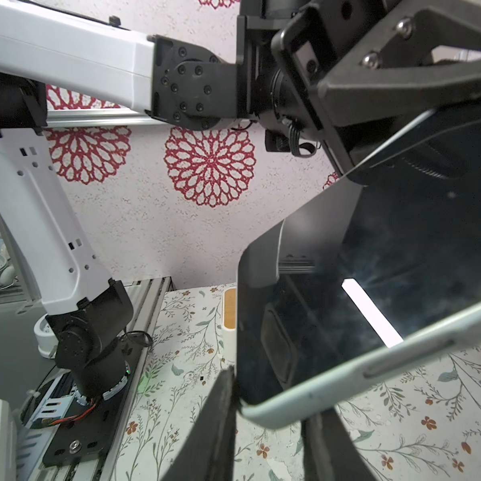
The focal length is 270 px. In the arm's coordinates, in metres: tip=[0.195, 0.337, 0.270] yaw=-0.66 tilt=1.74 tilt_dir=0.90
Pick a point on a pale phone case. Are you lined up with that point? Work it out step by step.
Pale phone case: at (429, 345)
Spot straight below the gripper: (271, 388)
Error right in the image ≈ 0.035 m
Error up in the image ≈ -0.026 m (as if seen from straight overhead; perspective puts the point's pixel above the landing spot)
Image right, in the arm's axes = (cos(yaw), sin(yaw)) = (cos(-0.66), sin(-0.66)) = (0.790, -0.613)
Image up, in the arm's axes = (-sin(yaw), cos(yaw)) = (0.613, 0.790)
Move = error right * image right + error up * image up = 0.035 * (0.790, -0.613) + (-0.026) * (0.613, 0.790) = (0.012, -0.042) m
Target = tip + move = (0.195, 0.337) + (0.012, -0.042) = (0.207, 0.295) m
Distance to move = sqrt(0.012^2 + (-0.042)^2) = 0.044 m
Lined up (within 0.02 m)? 0.044 >= 0.02, so no
